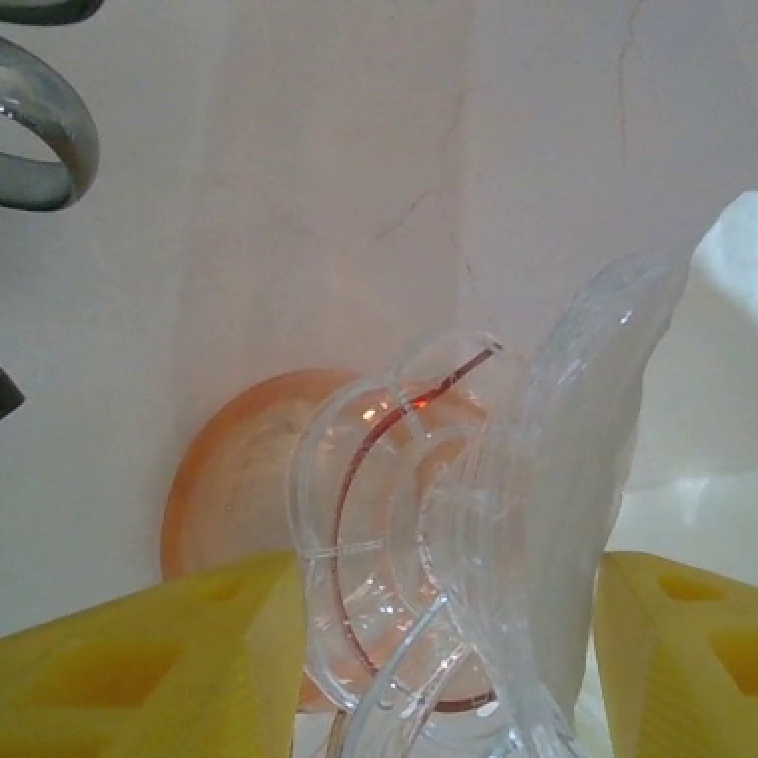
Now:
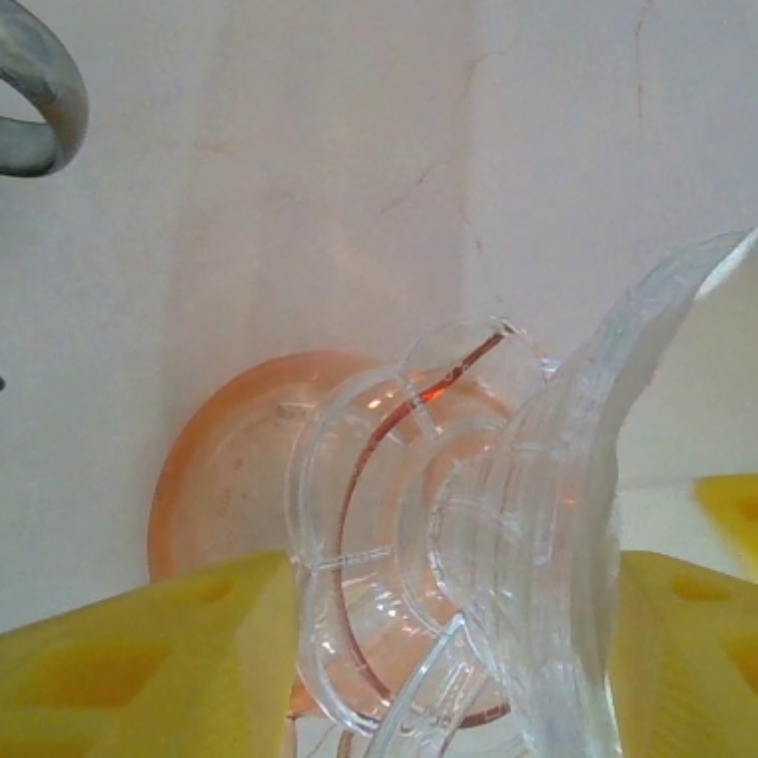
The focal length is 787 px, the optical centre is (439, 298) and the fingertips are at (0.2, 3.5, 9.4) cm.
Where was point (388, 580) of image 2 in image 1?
[381, 572]
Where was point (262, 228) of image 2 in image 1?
[262, 255]
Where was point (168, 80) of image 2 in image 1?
[173, 120]
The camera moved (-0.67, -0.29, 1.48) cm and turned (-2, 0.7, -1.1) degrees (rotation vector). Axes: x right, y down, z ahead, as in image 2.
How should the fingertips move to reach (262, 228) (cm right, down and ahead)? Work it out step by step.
Match in image 1: (262, 255)
Lens distortion: small
With the camera's turn undone = (262, 255) rotated by (2, -0.7, 1.1) degrees = (253, 224)
Disparity in x = 253 − 262 = -9 px, too small to triangulate
Depth by eye ≈ 25.6 cm
Right of the camera = (x − centre x) × depth ÷ focal length = (262 − 439) × 25.6 ÷ 787 = -5.8 cm
Down from the camera = (y − centre y) × depth ÷ focal length = (228 − 298) × 25.6 ÷ 787 = -2.3 cm
From the fingertips = (right, down, depth) − fingertips = (-5.8, -2.3, 25.6) − (0.2, 3.5, 9.4) = (-6.0, -5.8, 16.2) cm
Between the fingers? no
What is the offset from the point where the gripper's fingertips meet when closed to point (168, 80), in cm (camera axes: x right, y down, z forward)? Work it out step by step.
Match in image 1: (173, 120)
Lens distortion: small
With the camera's turn undone = (173, 120) rotated by (2, -0.7, 1.1) degrees = (164, 85)
Disparity in y = 85 − 80 = 5 px, too small to triangulate
Depth by eye ≈ 24.6 cm
Right of the camera = (x − centre x) × depth ÷ focal length = (168 − 439) × 24.6 ÷ 787 = -8.5 cm
Down from the camera = (y − centre y) × depth ÷ focal length = (80 − 298) × 24.6 ÷ 787 = -6.8 cm
From the fingertips = (right, down, depth) − fingertips = (-8.5, -6.8, 24.6) − (0.2, 3.5, 9.4) = (-8.7, -10.3, 15.2) cm
Between the fingers? no
